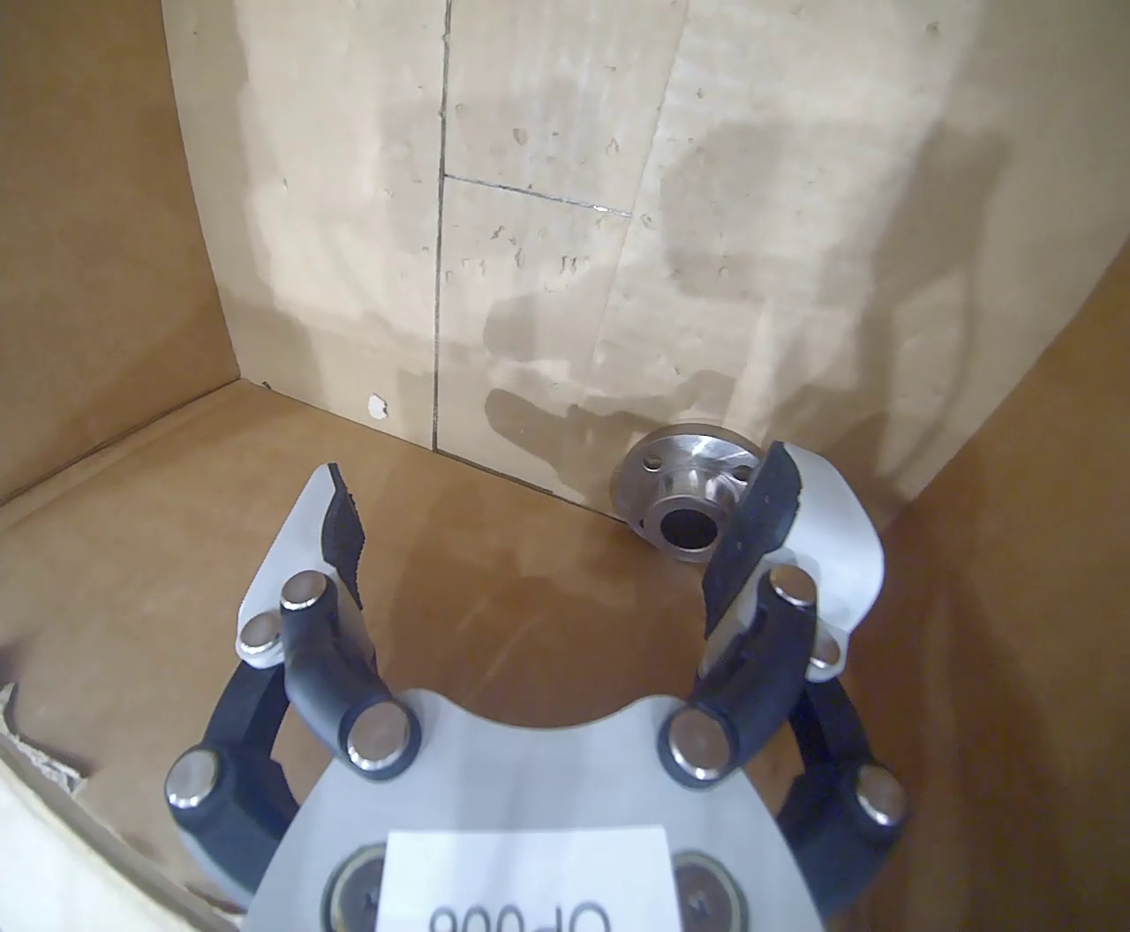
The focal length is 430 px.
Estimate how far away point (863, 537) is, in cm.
8.1
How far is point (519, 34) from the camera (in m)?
0.11
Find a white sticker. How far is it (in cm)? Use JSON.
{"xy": [530, 875], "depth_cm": 4.7}
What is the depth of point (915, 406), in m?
0.12
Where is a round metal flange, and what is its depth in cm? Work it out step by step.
Position in the image: (684, 503)
Edges: (647, 541), (708, 425)
Size in pixels = √((708 - 647)² + (541 - 425)²) = 131 px
Real size ≈ 5.1 cm
Distance = focal length × real size / size in pixels = 430 × 5.1 / 131 = 16.7 cm
